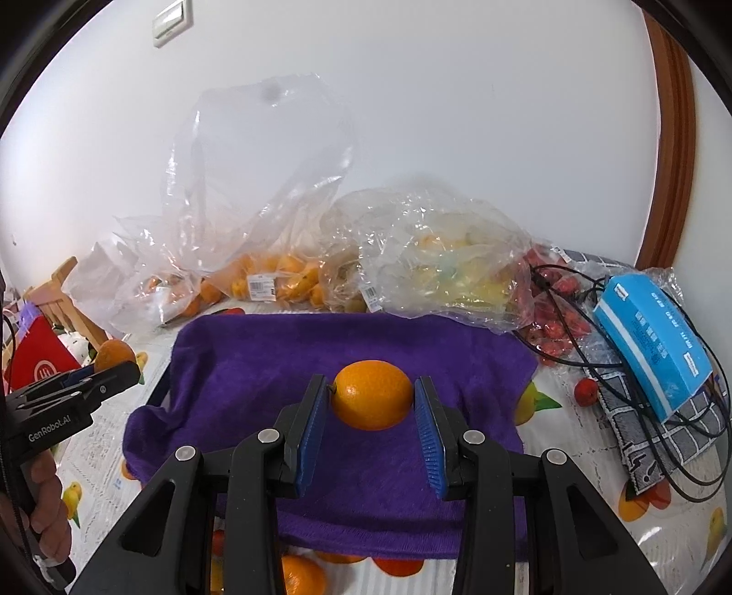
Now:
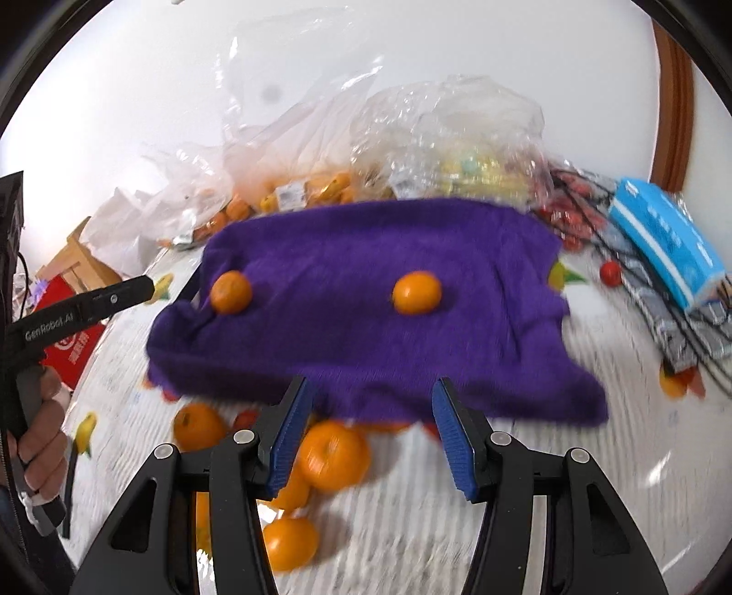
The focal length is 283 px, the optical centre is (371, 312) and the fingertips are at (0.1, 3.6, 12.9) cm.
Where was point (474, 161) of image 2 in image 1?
[451, 278]
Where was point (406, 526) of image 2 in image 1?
out of view
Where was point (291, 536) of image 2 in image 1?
out of view
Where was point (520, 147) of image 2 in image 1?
[502, 267]
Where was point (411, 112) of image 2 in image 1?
[385, 222]
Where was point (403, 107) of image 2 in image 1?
[377, 215]
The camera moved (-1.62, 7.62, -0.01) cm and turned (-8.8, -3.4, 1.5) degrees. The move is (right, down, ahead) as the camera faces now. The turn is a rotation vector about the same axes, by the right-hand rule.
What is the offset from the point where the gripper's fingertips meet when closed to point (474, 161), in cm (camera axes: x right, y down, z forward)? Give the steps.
Match in image 1: (451, 278)
Lens distortion: too large to triangulate
Depth by eye ≈ 23.7 cm
Right of the camera ≈ 10.2 cm
Down from the camera ≈ -14.8 cm
From the fingertips = (right, down, depth) − fingertips = (10.2, -14.8, 23.7) − (0.1, 3.6, 12.9) = (10.1, -18.4, 10.8) cm
Between the fingers? no
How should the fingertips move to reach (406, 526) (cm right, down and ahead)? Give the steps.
Match in image 1: out of view, so can't triangulate
Depth by eye ≈ 12.5 cm
Right of the camera ≈ 2.0 cm
Down from the camera ≈ 12.1 cm
From the fingertips = (right, down, depth) − fingertips = (2.0, 12.1, 12.5) − (0.1, 3.6, 12.9) = (1.9, 8.5, -0.4) cm
Between the fingers? no
